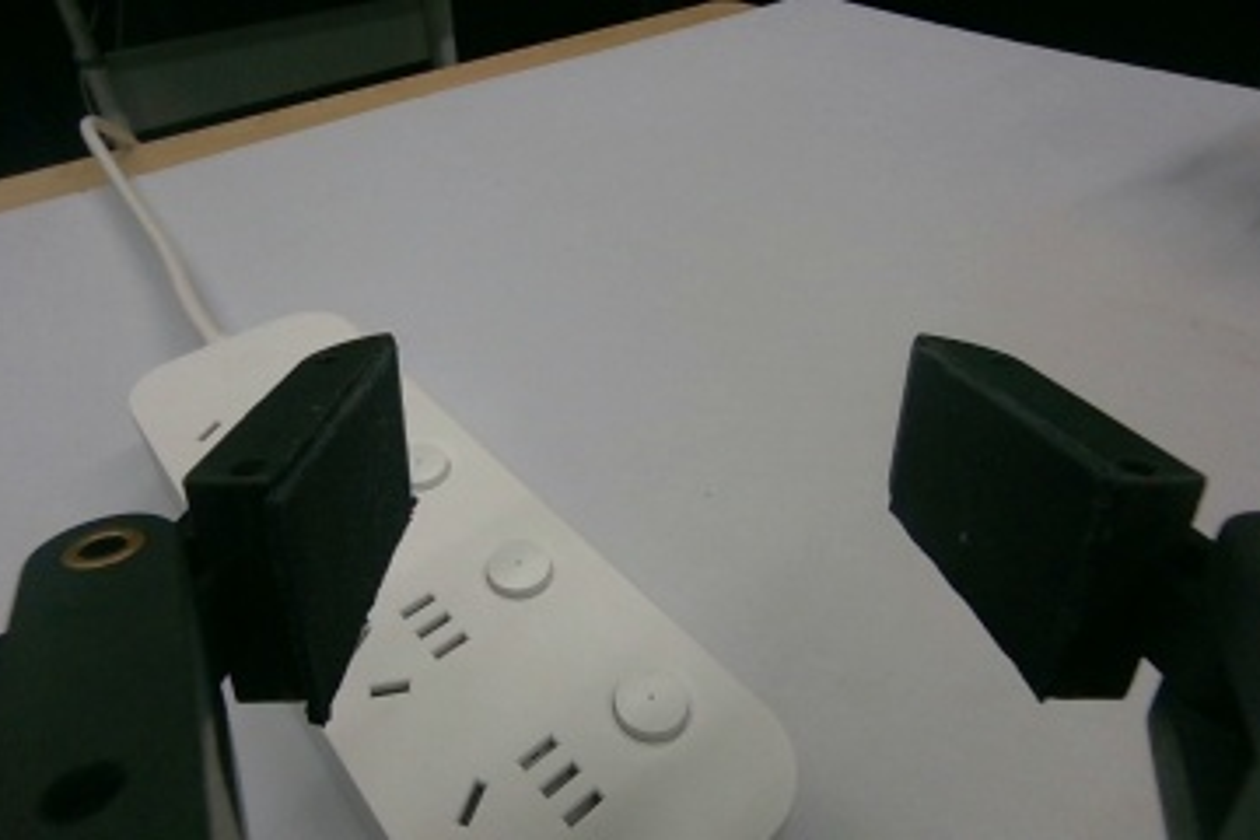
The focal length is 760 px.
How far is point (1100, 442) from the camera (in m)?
0.077
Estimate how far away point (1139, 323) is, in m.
0.298
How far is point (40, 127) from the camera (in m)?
1.477
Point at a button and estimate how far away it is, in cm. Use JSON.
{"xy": [652, 698], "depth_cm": 14.6}
